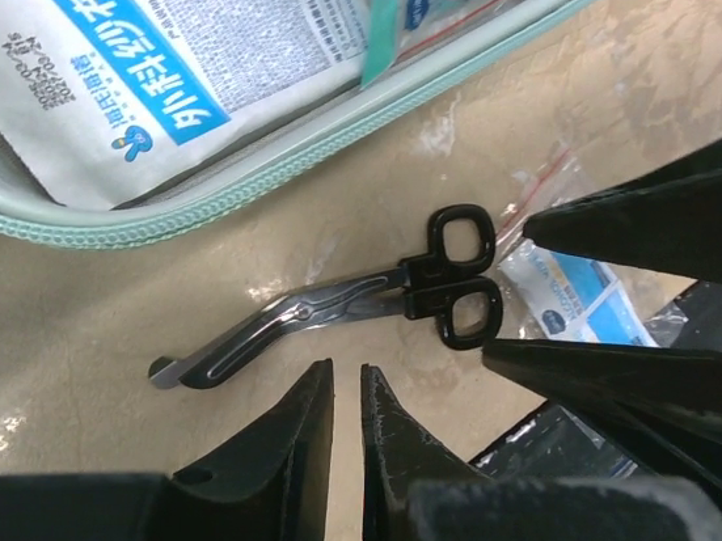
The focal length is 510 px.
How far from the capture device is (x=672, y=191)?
13.0 cm

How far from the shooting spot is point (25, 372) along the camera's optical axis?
0.157 meters

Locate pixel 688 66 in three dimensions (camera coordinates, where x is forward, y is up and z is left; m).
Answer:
(0.269, 0.109, -0.175)

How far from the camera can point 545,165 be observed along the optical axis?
234 millimetres

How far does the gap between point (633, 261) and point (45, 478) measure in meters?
0.168

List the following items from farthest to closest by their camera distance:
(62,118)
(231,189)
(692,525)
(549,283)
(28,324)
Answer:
(549,283) → (28,324) → (62,118) → (231,189) → (692,525)

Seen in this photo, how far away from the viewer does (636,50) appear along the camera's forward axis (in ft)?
0.824

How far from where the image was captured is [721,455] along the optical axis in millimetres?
114

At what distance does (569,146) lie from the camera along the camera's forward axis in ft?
0.784

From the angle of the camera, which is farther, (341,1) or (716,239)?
(341,1)

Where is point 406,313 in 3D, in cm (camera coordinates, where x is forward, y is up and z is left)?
(20.7, -1.8, -1.9)

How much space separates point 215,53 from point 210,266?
68mm

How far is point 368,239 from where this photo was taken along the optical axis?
0.201 meters

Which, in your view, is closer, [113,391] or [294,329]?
[113,391]

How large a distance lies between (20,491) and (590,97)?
26.5 cm

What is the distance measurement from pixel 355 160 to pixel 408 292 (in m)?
0.056

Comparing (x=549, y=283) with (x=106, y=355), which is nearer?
(x=106, y=355)

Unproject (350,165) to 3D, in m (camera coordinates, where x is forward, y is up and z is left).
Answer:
(0.195, 0.039, 0.004)

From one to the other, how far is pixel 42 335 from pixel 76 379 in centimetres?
1.7

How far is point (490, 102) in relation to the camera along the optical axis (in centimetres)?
21.8

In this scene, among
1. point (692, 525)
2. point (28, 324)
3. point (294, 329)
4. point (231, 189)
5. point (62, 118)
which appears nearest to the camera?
point (692, 525)

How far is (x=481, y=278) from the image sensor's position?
219 millimetres
